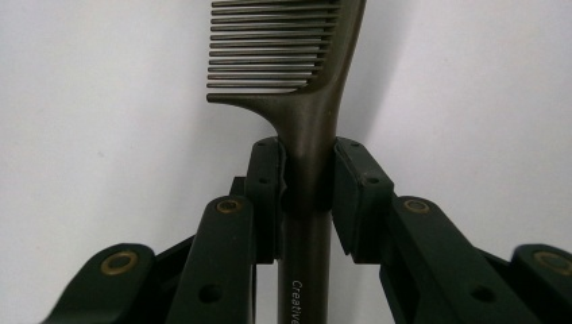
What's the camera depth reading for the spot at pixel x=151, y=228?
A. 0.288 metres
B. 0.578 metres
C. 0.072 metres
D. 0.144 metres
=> D. 0.144 metres
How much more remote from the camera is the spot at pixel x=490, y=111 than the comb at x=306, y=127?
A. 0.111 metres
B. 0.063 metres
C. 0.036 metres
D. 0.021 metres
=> C. 0.036 metres
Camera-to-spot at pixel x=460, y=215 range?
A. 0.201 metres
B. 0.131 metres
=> B. 0.131 metres
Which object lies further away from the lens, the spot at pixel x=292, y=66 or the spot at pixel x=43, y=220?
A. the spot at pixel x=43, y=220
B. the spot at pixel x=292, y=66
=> A. the spot at pixel x=43, y=220
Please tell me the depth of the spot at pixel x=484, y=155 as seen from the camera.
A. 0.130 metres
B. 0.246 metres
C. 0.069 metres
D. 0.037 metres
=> A. 0.130 metres
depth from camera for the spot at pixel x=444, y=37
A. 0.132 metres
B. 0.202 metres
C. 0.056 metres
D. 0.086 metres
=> A. 0.132 metres
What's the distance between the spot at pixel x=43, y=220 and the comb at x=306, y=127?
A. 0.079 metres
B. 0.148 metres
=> B. 0.148 metres
